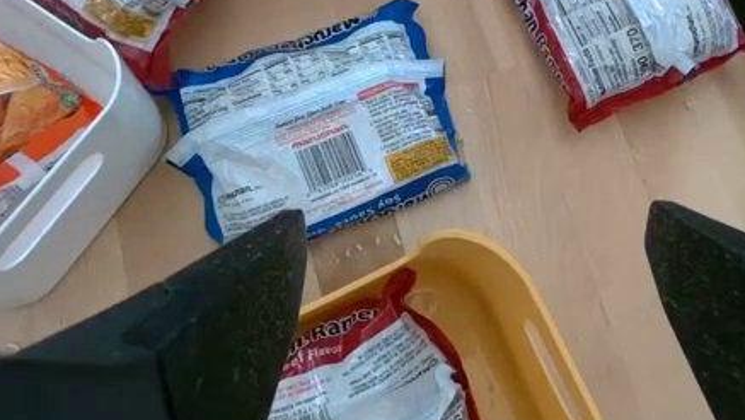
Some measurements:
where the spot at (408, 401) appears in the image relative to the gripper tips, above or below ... Below
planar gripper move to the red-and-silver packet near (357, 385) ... Left by 3.7 centimetres, down by 12.2 centimetres
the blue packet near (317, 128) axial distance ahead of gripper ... 16.4 centimetres
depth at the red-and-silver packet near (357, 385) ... 23.4 centimetres
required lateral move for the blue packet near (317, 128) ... Left
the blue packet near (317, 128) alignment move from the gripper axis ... Left by 6.2 centimetres, down by 3.4 centimetres
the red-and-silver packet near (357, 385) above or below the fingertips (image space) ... Below
